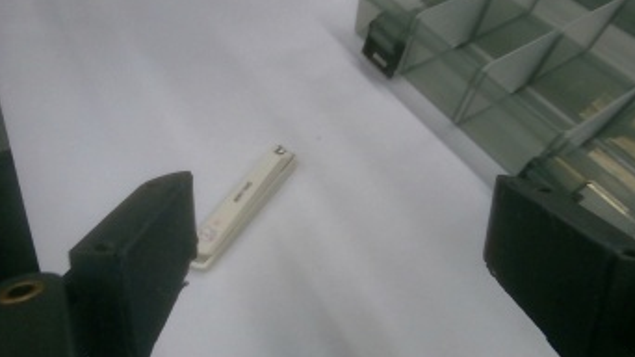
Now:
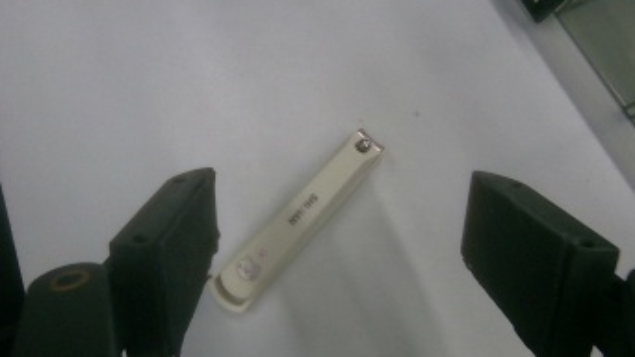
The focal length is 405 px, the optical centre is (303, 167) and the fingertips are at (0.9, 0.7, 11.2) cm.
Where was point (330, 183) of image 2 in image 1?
[260, 174]
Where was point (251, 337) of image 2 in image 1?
[213, 288]
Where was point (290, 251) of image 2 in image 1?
[236, 220]
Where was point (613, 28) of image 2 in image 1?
[443, 81]
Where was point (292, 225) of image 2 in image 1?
[235, 203]
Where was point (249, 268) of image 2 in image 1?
[208, 233]
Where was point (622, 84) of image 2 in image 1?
[451, 109]
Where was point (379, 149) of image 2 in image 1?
[291, 155]
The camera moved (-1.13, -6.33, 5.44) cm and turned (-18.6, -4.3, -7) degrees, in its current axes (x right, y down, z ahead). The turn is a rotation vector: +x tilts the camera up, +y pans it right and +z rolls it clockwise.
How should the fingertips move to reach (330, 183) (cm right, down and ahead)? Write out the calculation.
Match in image 1: (260, 174)
Lens distortion: small
Without the rotation = (260, 174) rotated by (18.6, 4.3, 7) degrees = (297, 35)
Parallax in y = 35 - 183 = -148 px
Pixels from centre = 35 - 167 = -132 px
Depth = (focal length * move down - pixels from centre * move ahead) / parallax = (405 * (-6.33) - (-132) * 5.44) / (-148) = (-2563.65 - (-718.08)) / (-148) = -1845.57 / (-148) = 12.5 cm
Right of the camera = (x - centre x) * depth / focal length = (330 - 303) * 12.5 / 405 = 0.8 cm
Down from the camera = (y - centre y) * depth / focal length = (183 - 167) * 12.5 / 405 = 0.5 cm
From the fingertips = (right, down, depth) - fingertips = (0.8, 0.5, 12.5) - (0.9, 0.7, 11.2) = (-0.1, -0.2, 1.3) cm
Between the fingers? maybe
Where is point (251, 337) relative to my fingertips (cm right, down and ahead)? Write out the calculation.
Match in image 1: (213, 288)
Lens distortion: small
Without the rotation = (213, 288) rotated by (18.6, 4.3, 7) degrees = (242, 143)
Parallax in y = 143 - 337 = -194 px
Pixels from centre = 143 - 167 = -24 px
Depth = (focal length * move down - pixels from centre * move ahead) / parallax = (405 * (-6.33) - (-24) * 5.44) / (-194) = (-2563.65 - (-130.56)) / (-194) = -2433.09 / (-194) = 12.5 cm
Right of the camera = (x - centre x) * depth / focal length = (251 - 303) * 12.5 / 405 = -1.6 cm
Down from the camera = (y - centre y) * depth / focal length = (337 - 167) * 12.5 / 405 = 5.2 cm
From the fingertips = (right, down, depth) - fingertips = (-1.6, 5.2, 12.5) - (0.9, 0.7, 11.2) = (-2.5, 4.5, 1.3) cm
Between the fingers? no
